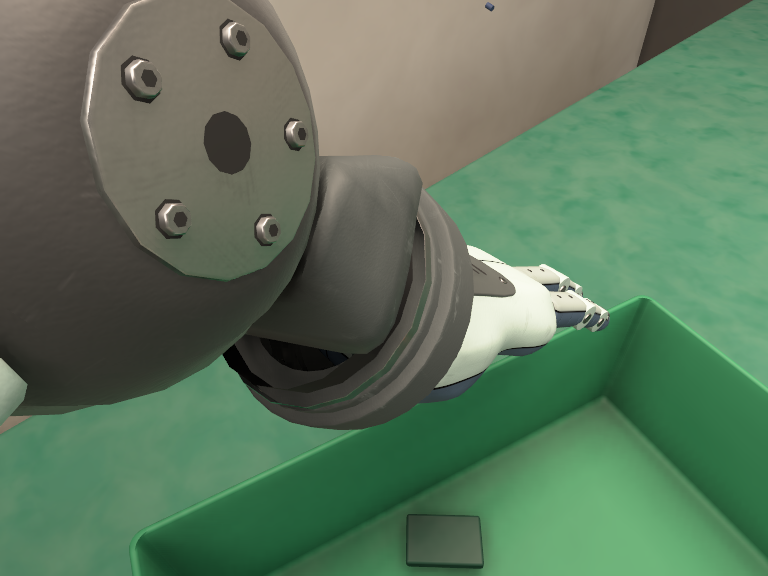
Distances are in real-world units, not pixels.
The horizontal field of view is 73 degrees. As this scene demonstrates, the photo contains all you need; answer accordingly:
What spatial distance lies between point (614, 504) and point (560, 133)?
0.552 metres

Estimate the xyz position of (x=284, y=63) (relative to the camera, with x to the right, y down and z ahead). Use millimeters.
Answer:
(-12, -27, 62)

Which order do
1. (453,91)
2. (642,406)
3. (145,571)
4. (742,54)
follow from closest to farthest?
(145,571)
(642,406)
(742,54)
(453,91)

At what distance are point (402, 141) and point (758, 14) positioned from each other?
0.979 metres

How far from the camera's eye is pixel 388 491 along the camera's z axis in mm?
350

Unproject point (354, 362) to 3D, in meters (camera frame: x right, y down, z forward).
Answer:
(-0.006, 0.015, 0.105)

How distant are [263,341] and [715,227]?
0.608 m

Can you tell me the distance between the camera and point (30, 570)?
0.357 metres

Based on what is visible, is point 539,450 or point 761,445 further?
point 539,450

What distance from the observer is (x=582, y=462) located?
0.389 meters

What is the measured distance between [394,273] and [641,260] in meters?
0.535

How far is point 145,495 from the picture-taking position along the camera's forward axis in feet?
1.284

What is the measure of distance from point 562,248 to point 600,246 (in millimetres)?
42

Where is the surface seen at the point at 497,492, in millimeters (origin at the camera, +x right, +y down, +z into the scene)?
(82, 148, 376)

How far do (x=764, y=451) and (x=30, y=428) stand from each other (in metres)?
0.540

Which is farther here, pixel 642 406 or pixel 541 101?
pixel 541 101

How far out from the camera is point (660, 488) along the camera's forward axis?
372mm

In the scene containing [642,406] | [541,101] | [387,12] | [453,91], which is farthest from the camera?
[541,101]

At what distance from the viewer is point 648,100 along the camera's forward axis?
2.691 feet

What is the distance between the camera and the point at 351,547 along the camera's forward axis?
1.160ft

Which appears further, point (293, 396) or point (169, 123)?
point (293, 396)

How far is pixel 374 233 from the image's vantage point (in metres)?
0.087

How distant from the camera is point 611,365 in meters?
0.397
